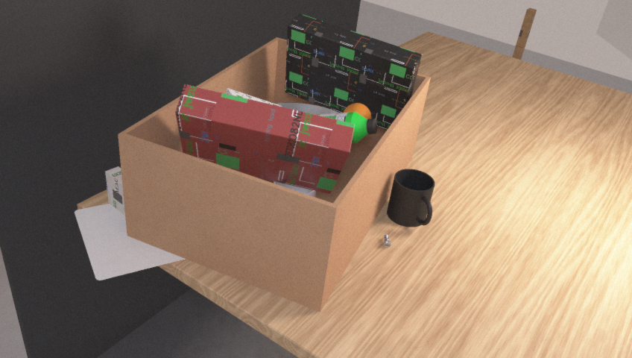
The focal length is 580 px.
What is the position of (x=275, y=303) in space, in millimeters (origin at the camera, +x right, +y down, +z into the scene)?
(-70, 214, 991)

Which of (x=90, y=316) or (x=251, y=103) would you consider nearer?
(x=251, y=103)

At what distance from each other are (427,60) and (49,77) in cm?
125.1

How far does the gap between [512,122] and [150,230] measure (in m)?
1.119

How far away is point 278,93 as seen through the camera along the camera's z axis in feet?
4.978

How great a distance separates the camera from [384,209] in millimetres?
1259

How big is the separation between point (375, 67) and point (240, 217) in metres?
0.479

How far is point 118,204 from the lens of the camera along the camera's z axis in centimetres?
114.4

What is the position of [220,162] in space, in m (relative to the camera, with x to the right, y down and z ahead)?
(-0.180, -0.032, 1.095)

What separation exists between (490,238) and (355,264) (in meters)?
0.317

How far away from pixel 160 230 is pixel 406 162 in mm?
622

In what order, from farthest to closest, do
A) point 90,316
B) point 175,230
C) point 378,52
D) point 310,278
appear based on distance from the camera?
point 90,316 > point 378,52 > point 175,230 > point 310,278

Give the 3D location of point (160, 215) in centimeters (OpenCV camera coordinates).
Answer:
(-27.7, 6.4, 103.0)

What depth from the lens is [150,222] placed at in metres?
1.051

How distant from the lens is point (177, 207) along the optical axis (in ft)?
3.294

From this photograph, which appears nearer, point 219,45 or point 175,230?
point 175,230

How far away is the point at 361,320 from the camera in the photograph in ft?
3.217

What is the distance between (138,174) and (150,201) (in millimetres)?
55

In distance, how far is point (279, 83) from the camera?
4.926ft

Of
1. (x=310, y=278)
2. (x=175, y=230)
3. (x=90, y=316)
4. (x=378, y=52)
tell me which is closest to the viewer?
(x=310, y=278)

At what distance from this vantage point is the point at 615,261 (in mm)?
1194

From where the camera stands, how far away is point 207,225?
995 millimetres

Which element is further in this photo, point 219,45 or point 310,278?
point 219,45
